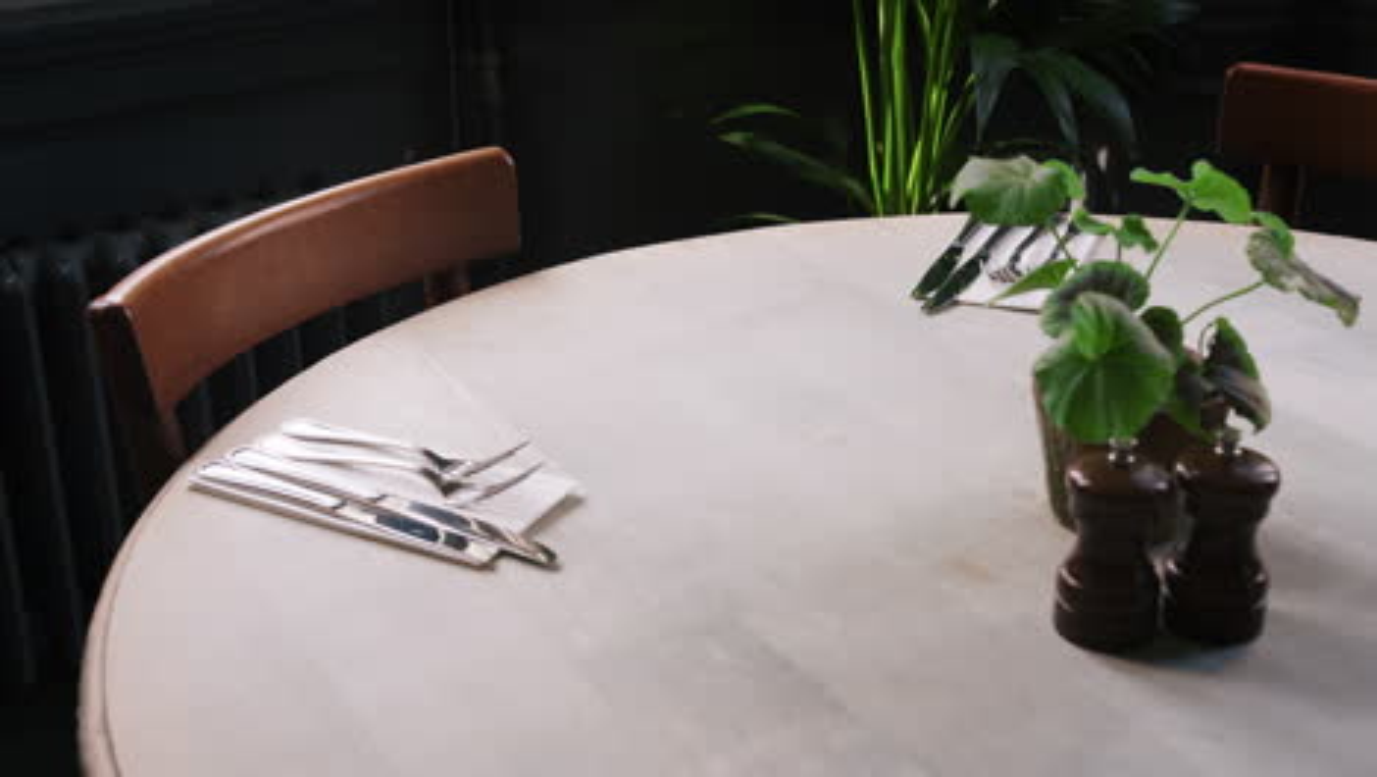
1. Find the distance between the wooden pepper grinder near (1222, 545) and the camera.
The depth is 1.45 m.
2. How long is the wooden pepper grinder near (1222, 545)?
I'd put the wooden pepper grinder near (1222, 545) at 0.11 m.
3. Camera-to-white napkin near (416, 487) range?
Roughly 1.62 m from the viewpoint.
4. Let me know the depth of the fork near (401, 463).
1.64 m from the camera.
